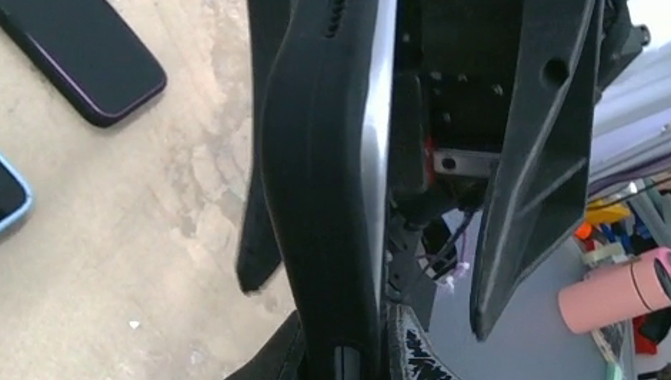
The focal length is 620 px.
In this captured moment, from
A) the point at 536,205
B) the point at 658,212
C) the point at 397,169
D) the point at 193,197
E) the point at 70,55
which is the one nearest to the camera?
the point at 536,205

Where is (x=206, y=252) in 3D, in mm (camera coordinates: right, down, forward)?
(-86, 42, 422)

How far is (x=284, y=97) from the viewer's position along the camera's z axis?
73mm

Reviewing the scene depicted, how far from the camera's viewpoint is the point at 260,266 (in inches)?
8.17

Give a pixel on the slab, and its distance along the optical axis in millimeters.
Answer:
[330, 153], 71 millimeters

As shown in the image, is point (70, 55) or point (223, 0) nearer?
point (70, 55)

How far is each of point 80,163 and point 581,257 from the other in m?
0.784

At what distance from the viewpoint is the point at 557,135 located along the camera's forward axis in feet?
0.675

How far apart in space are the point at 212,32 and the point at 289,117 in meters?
0.476

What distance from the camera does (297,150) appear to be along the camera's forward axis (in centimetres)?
7.3

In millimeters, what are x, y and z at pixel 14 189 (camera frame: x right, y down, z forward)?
(-165, 0, 332)

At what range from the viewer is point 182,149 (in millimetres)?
446

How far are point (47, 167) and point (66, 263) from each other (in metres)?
0.058

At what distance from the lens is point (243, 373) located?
9.9 cm

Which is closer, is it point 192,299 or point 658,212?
point 192,299

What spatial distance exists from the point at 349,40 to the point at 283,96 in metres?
0.011

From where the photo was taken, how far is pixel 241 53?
0.541 m

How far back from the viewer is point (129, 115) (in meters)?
0.422
